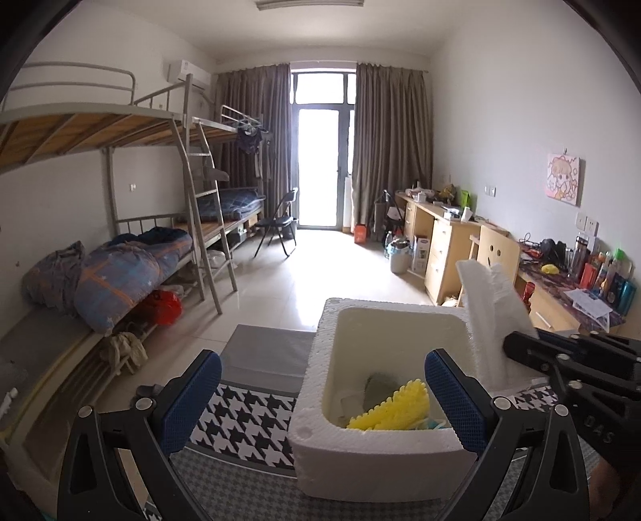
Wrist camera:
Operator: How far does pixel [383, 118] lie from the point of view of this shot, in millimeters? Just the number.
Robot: 2865
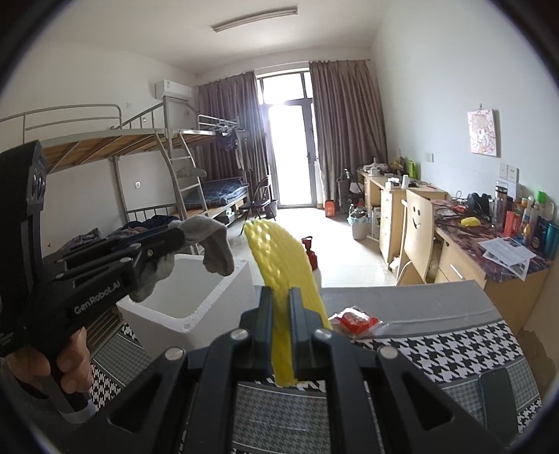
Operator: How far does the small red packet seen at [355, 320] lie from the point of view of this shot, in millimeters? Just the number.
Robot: 361
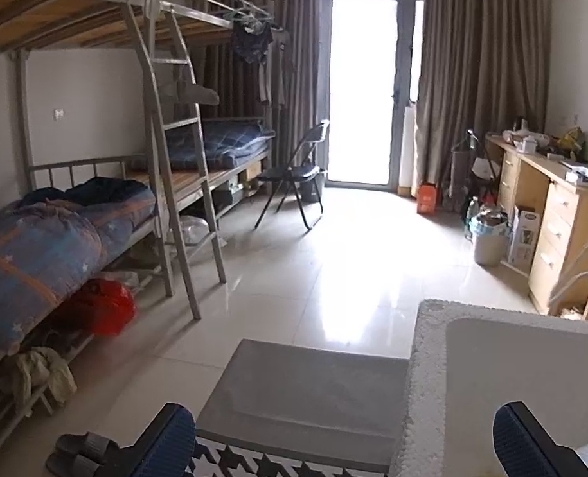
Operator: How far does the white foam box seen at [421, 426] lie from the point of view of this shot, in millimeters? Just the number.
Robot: 144
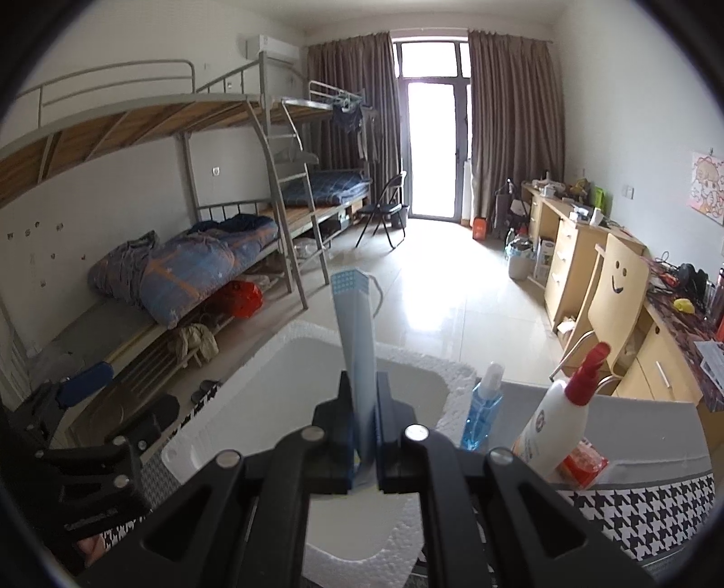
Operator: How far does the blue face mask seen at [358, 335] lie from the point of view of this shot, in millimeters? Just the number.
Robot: 102
